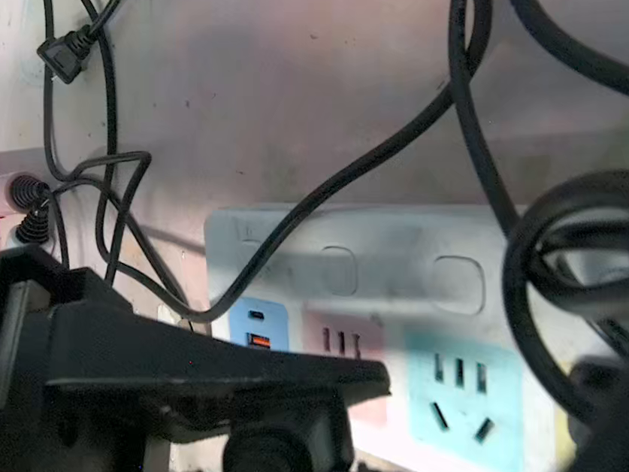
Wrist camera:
Q1. How far is the surface at [562, 416] from me, looking through this camera?
A1. 13.9 cm.

Q2. Could you tell me how far apart the surface at [415, 168] and the surface at [71, 166] really are?
A2. 27.5 cm.

Q3. what is distance of the surface at [86, 103] to the camera
A3. 33.0 cm.

Q4. Depth of the surface at [71, 166] from the viewer?
A4. 35.5 cm.

Q5. Next: the surface at [472, 295] or the surface at [120, 122], which is closer to the camera?
A5. The surface at [472, 295].

